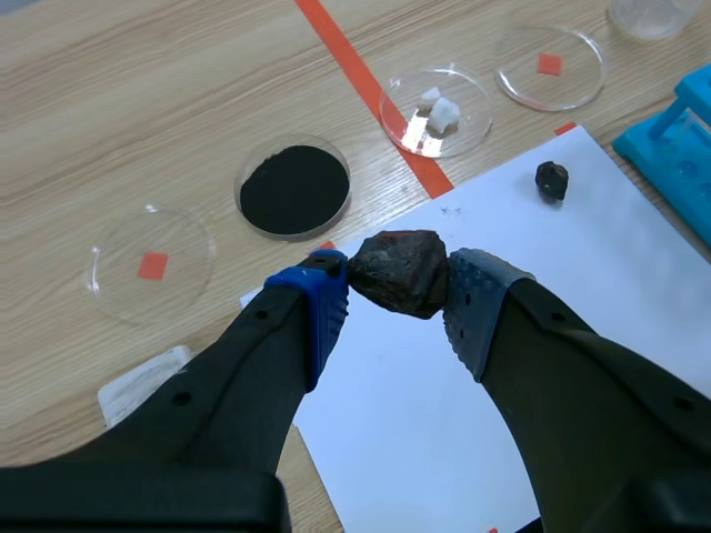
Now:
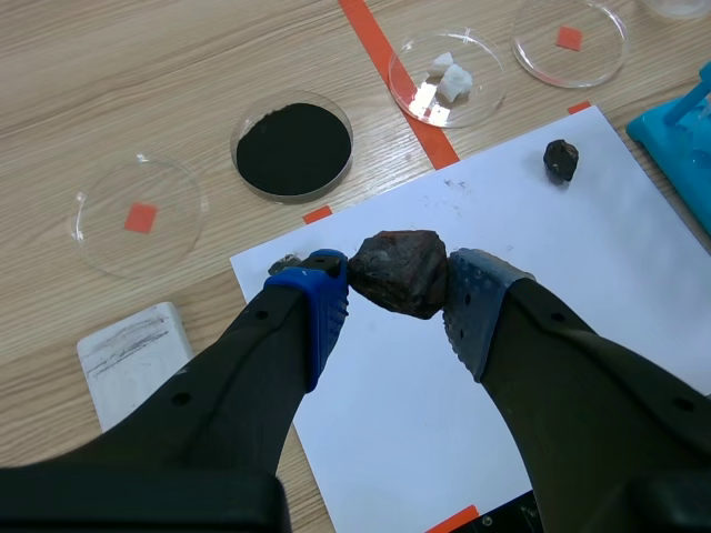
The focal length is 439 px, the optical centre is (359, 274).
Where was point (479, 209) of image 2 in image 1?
[476, 233]
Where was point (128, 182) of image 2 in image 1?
[139, 232]
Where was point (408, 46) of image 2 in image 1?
[396, 83]
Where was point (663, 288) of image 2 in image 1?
[664, 296]
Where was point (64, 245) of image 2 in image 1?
[82, 297]
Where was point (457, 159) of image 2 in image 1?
[451, 187]
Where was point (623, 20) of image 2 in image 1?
[599, 44]
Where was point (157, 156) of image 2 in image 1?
[165, 205]
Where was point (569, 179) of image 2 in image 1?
[561, 198]
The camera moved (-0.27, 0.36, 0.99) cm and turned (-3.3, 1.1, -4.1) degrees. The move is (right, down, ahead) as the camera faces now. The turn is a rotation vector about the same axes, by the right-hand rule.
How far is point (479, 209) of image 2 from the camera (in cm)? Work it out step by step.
In image 1: (476, 233)
Lens distortion: small
Without the rotation = (476, 233) rotated by (3.3, -1.1, 4.1) degrees = (471, 216)
Shift in x = 471 − 479 = -8 px, too small to triangulate
Depth ≈ 30.6 cm
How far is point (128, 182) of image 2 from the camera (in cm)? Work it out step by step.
In image 1: (139, 232)
Lens distortion: small
Without the rotation = (139, 232) rotated by (3.3, -1.1, 4.1) degrees = (131, 190)
Shift in y = 190 − 182 = 8 px, too small to triangulate
Depth ≈ 31.6 cm
